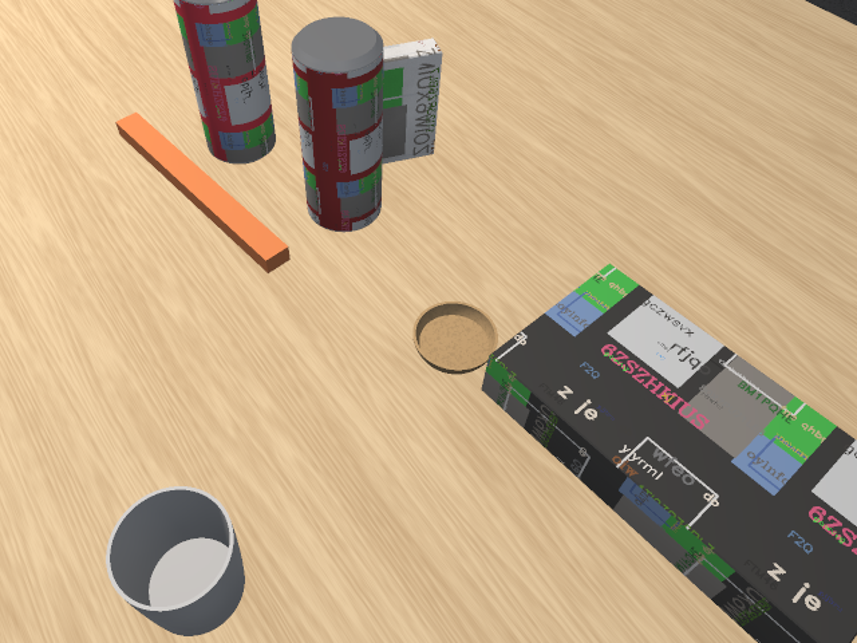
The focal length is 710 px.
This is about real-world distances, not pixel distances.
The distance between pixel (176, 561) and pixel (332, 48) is 0.287 meters.
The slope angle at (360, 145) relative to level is 90 deg.
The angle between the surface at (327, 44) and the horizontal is 0 deg.
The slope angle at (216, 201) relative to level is 1 deg.
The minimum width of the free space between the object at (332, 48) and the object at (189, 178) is 0.032 meters.
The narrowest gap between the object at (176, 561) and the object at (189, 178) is 0.178 meters.
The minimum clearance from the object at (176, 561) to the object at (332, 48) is 0.219 meters.
